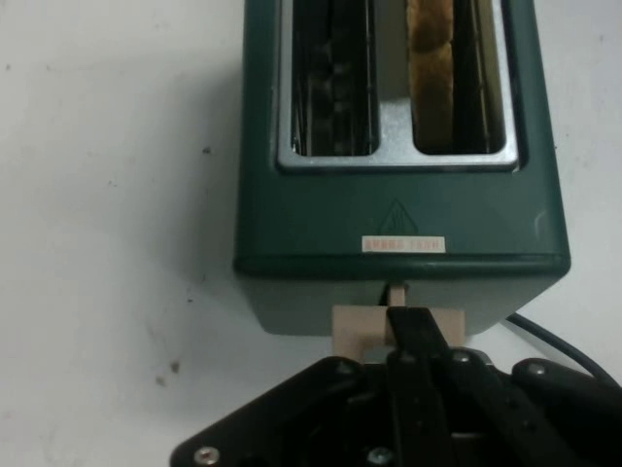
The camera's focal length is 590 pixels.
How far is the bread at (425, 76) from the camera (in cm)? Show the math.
Physical size ≈ 1.7 cm
Edges: (409, 76), (453, 76)
Size in pixels = 453 - 409 = 44 px
Depth = focal length · physical size / size in pixels = 590 · 1.7 / 44 = 22.8 cm
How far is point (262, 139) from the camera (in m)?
0.23
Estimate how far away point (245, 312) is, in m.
0.38
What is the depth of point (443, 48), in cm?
21.8
